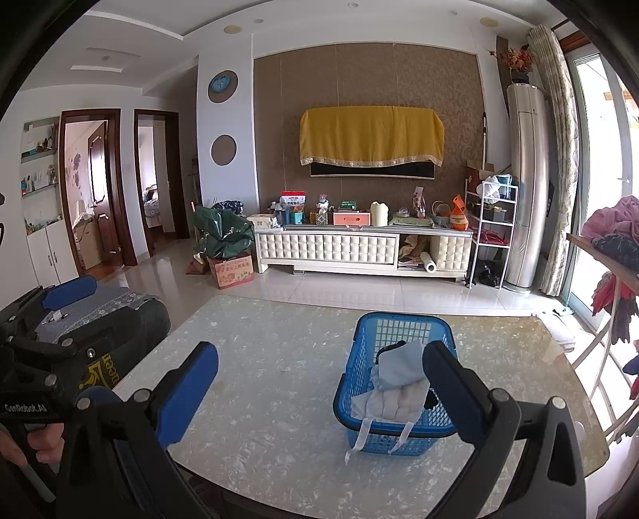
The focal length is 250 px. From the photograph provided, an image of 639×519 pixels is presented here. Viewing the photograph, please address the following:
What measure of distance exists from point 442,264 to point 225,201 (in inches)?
76.08

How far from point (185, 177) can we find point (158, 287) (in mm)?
2036

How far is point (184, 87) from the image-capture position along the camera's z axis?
7.520 feet

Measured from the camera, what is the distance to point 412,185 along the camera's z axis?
1.763 m

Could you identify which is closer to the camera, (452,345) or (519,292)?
(452,345)

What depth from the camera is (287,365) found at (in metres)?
0.508

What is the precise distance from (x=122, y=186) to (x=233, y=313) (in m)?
2.741

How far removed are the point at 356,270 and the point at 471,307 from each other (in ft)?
2.914

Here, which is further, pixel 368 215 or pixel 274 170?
pixel 274 170

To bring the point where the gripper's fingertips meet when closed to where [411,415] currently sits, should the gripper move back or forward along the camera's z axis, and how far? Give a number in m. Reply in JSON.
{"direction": "forward", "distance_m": 0.171}

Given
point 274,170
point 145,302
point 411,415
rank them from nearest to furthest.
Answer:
point 411,415
point 145,302
point 274,170

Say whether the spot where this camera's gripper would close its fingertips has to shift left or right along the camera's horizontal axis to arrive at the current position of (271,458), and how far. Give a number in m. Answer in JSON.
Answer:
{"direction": "left", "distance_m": 0.078}

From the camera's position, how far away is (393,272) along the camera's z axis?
177.4 cm

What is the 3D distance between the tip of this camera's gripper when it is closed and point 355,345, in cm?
27.5

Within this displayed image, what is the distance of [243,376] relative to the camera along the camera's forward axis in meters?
0.474

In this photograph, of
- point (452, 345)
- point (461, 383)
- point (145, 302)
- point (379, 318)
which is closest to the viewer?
point (461, 383)

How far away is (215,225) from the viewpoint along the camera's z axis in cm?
174.7

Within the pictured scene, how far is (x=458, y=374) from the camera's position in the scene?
0.258ft

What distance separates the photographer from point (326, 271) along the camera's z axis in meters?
1.936

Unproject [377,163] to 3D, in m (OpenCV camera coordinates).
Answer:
(0.441, -0.847, 1.720)

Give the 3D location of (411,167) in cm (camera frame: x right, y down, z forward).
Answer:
(71.5, -82.3, 168.3)

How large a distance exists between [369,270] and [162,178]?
3529 mm

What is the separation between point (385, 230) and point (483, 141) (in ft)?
3.948

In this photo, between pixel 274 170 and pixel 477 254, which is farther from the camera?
pixel 274 170

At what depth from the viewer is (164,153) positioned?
293.8 centimetres

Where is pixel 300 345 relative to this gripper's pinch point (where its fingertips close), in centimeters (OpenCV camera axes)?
(-5.0, 13.9, 44.4)

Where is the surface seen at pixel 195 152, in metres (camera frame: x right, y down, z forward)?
(-1.771, -1.720, 2.847)
